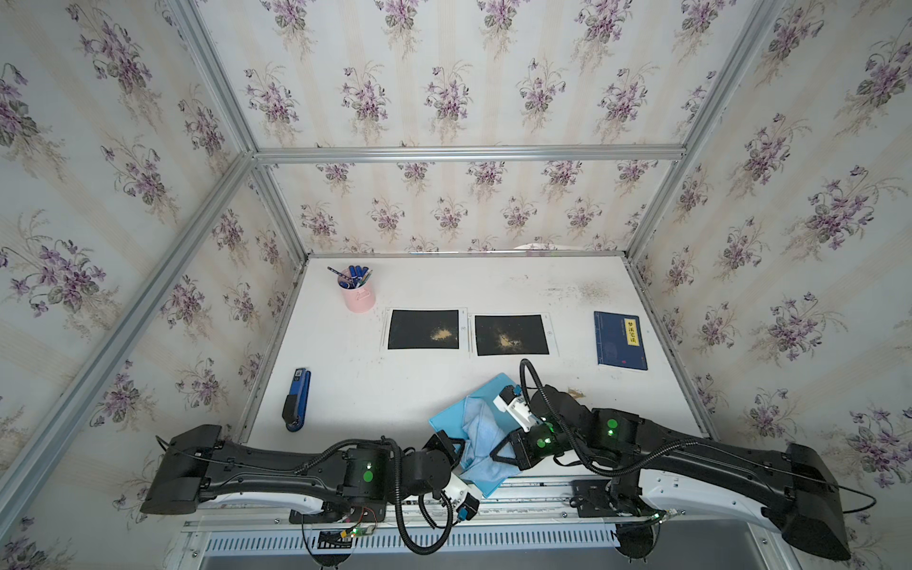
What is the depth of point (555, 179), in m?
1.08
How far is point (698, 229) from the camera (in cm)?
95.8
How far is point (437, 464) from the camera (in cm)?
55.1
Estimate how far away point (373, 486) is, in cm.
53.4
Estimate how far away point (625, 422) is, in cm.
55.8
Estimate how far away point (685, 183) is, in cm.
101.5
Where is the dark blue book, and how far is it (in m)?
(620, 344), 1.003 m
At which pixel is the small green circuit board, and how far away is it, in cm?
(356, 532), 71.2 cm
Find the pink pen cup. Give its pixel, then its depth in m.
(360, 299), 1.019 m
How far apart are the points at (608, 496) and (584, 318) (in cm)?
48.6
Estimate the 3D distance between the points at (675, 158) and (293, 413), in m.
1.22
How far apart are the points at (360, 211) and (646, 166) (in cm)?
90.2
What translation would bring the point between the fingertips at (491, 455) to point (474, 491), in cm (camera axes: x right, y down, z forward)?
-3.9, 3.7, -6.2
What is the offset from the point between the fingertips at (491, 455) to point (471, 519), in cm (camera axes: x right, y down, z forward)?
-4.4, 7.1, -8.9
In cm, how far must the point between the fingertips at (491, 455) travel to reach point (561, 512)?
20.8
